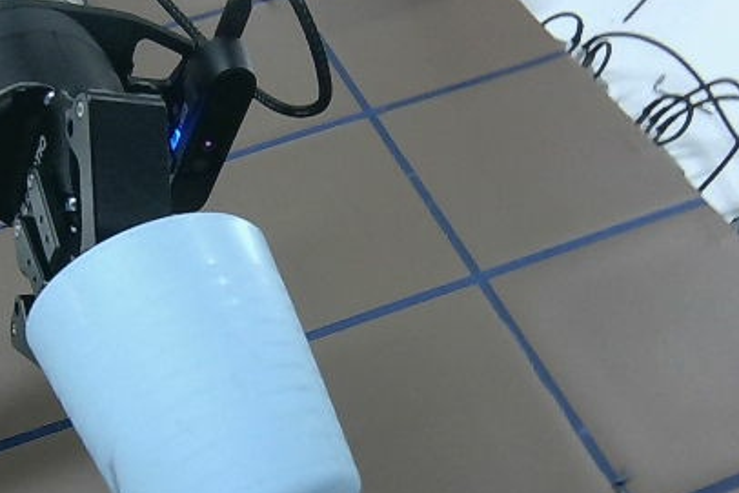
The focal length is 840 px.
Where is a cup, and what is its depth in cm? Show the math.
Position in the image: (170, 344)
Edge pixels: (91, 453), (306, 346)
Size in pixels = sqrt((306 - 91)^2 + (453 - 346)^2) = 240 px
Physical size ≈ 6.4 cm
Distance = focal length * physical size / size in pixels = 840 * 6.4 / 240 = 22.4 cm
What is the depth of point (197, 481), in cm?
20.4
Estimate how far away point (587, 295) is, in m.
0.739
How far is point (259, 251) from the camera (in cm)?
24.1
